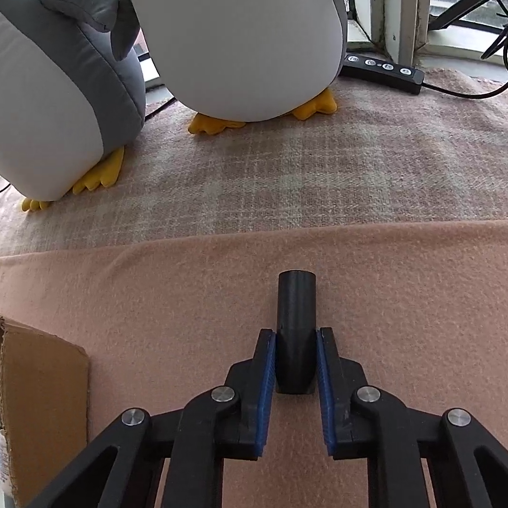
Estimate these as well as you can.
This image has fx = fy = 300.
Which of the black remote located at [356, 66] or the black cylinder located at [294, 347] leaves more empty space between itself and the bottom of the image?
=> the black remote
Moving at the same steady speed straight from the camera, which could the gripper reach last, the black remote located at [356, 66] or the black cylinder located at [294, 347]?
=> the black remote
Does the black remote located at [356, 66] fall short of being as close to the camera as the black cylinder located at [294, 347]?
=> yes
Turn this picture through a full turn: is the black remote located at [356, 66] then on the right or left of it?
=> right
